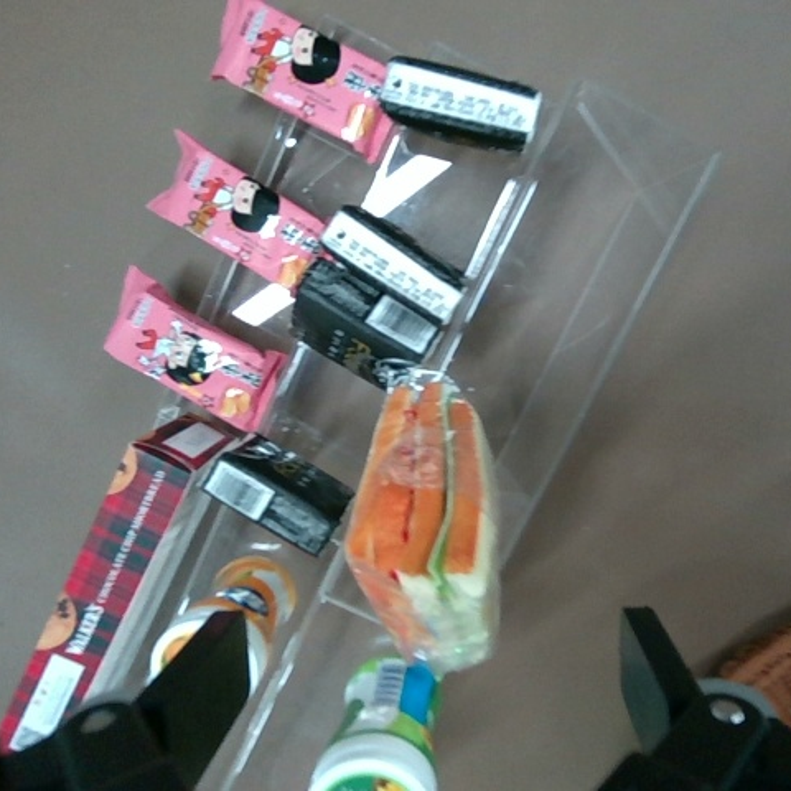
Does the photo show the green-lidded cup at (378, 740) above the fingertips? No.
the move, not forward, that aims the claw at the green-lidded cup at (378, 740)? Left: 3.5 cm; down: 10.8 cm.
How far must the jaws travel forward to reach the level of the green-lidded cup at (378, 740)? Roughly 10.2 cm.
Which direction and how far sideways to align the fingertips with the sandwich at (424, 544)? Left: 1.0 cm.
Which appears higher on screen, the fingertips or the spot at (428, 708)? The fingertips.
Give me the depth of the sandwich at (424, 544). Roughly 22.6 cm.
